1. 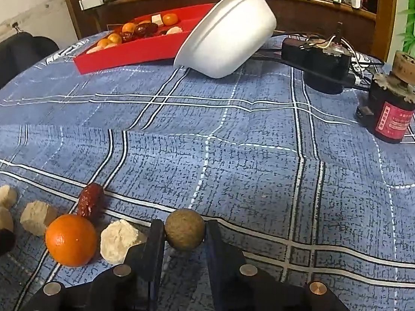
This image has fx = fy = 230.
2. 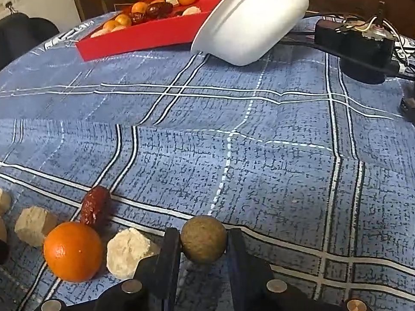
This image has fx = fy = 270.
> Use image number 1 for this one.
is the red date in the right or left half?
left
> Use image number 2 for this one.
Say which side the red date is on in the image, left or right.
left
